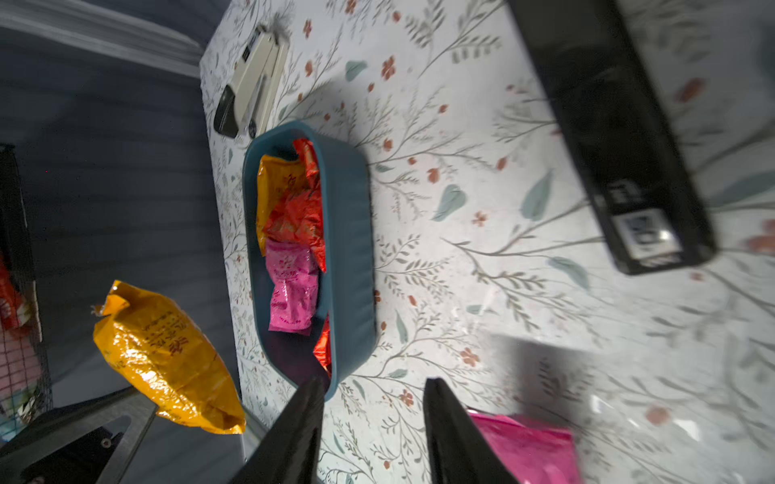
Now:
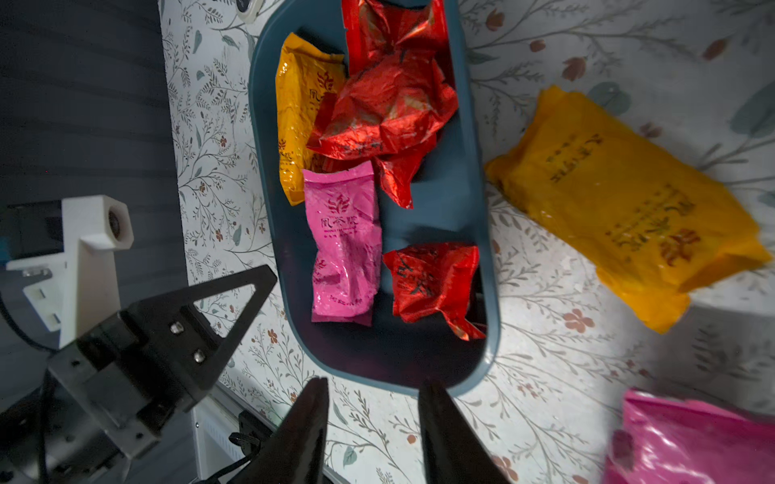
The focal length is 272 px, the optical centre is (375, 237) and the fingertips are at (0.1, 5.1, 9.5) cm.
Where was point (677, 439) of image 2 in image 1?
[493, 444]
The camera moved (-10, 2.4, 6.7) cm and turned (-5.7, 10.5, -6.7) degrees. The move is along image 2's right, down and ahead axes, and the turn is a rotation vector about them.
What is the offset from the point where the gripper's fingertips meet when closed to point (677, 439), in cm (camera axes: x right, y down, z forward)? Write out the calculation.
Same point in image 1: (493, 444)
Lens distortion: small
Without the rotation = (493, 444) rotated by (5.7, -10.5, 6.7) degrees = (412, 403)
Disparity in x = 412 - 677 = -265 px
Pixels from centre = 412 - 375 = 37 px
Depth = (focal length * move right - pixels from centre * move ahead) / disparity = (272 * (-10) - 37 * 6.7) / (-265) = (-2720 - 247.9) / (-265) = -2967.9 / (-265) = 11.2 cm
Right of the camera: about 12.5 cm
Down from the camera: about 7.8 cm
Offset = (right, down, depth) - fingertips = (12.5, 7.8, 11.2) - (0.1, 5.1, 9.5) = (12.4, 2.7, 1.7) cm
If I closed now, would that point be between the fingertips? no
